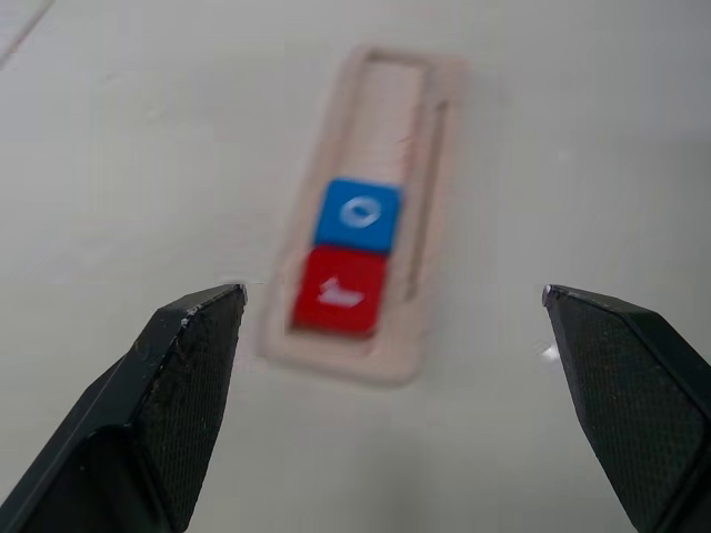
(1) If I drew a straight line from point column 689, row 461 to point column 392, row 353, how long would it be (millimetres)? A rough figure will do.
Solution: 109
(2) Is it the case that point column 282, row 303 lies farther from the camera than point column 390, row 484? Yes or no?
Solution: yes
(3) Say the depth of point column 359, row 404. Measure in millimetres. A rough figure will do.
Solution: 157
(4) How long would a straight line from point column 282, row 303 to point column 470, row 119 be (millimetres)? A rough figure will do.
Solution: 128
(5) Determine whether point column 392, row 353 is positioned farther from the camera than point column 600, row 308. Yes or no?
Solution: yes
(6) Give me the range from the camera to point column 689, row 461. Measure in millimetres. A rough figure will do.
Solution: 59
(7) Find the distance between point column 600, row 308 and point column 359, row 404. Measure in millimetres. A rough figure will do.
Solution: 98
(8) If I'm looking through this camera, how far away is point column 470, row 119 (millimetres)? A rough figure will do.
Solution: 213
